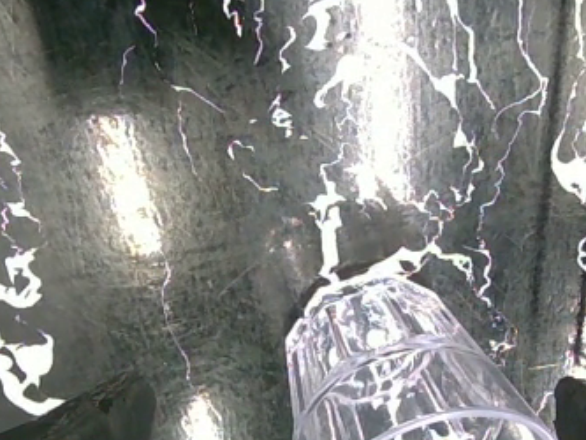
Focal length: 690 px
The distance between the lens and the spot at (393,324) is 23.0 cm.
The distance between the lens and the spot at (215,402) is 27.8 cm.
The distance between the lens and the spot at (210,263) is 24.9 cm.
The distance between the lens and the spot at (115,319) is 25.3 cm.
The distance between the lens and the spot at (305,43) is 21.9 cm.
The distance between the lens and the spot at (287,13) is 21.4 cm.
The range from the camera to the spot at (488,266) is 27.0 cm.
